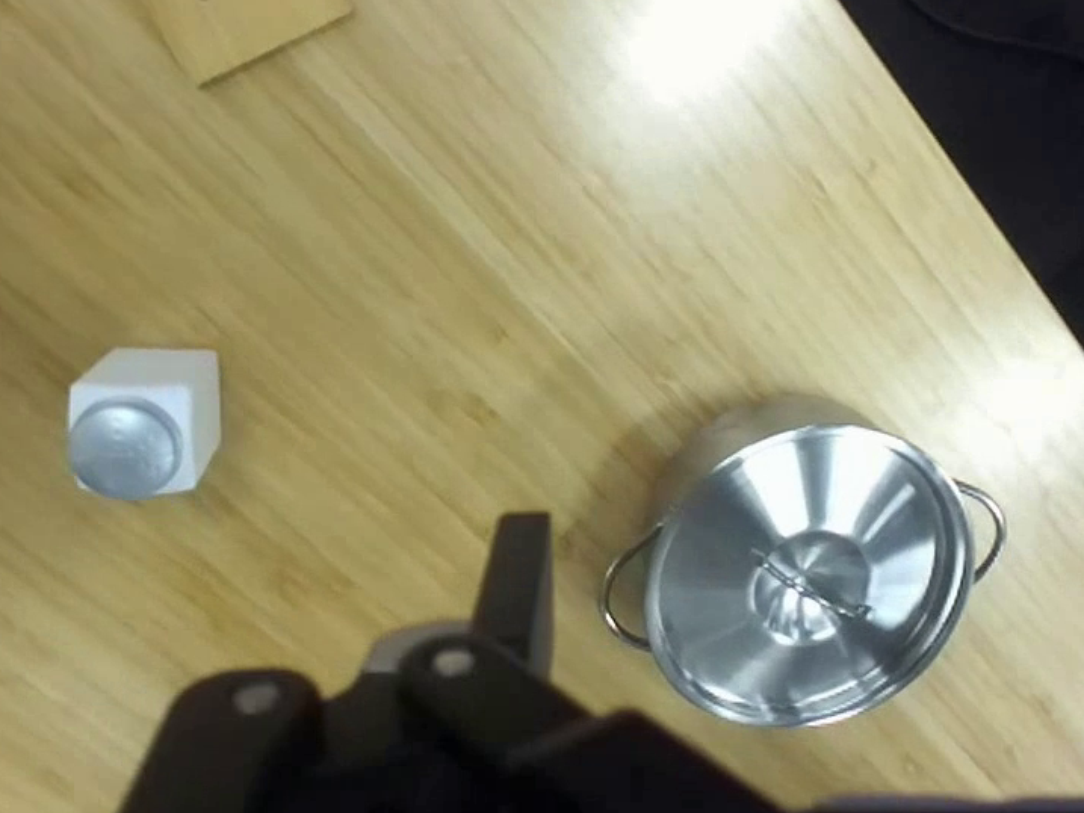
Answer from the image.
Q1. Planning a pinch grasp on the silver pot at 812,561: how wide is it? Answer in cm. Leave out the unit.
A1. 12.2

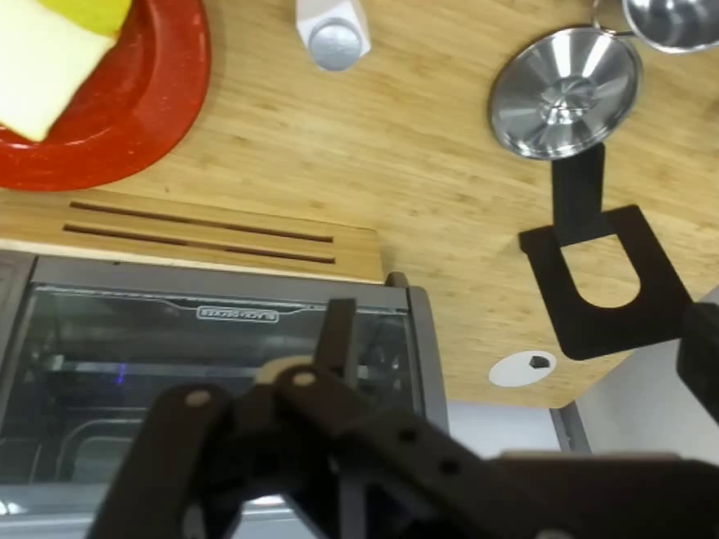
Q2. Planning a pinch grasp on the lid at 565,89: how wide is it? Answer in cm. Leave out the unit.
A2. 12.4

